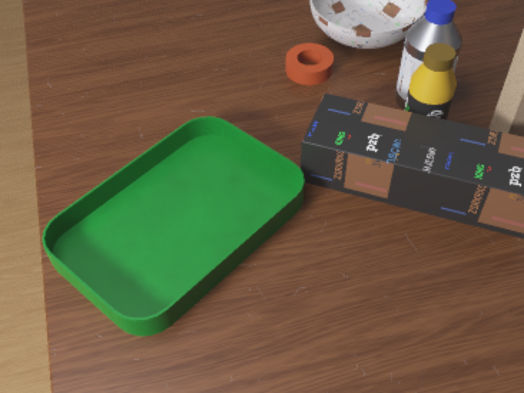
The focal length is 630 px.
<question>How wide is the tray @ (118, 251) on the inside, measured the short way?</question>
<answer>15.9 centimeters.</answer>
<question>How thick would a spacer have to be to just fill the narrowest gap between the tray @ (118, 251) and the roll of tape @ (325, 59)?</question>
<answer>13.0 centimeters.</answer>
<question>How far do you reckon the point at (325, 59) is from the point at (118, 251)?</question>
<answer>35.9 centimeters.</answer>
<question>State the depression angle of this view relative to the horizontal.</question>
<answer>49°.</answer>
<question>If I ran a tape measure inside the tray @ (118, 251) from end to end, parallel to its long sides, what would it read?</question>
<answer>23.9 centimeters.</answer>
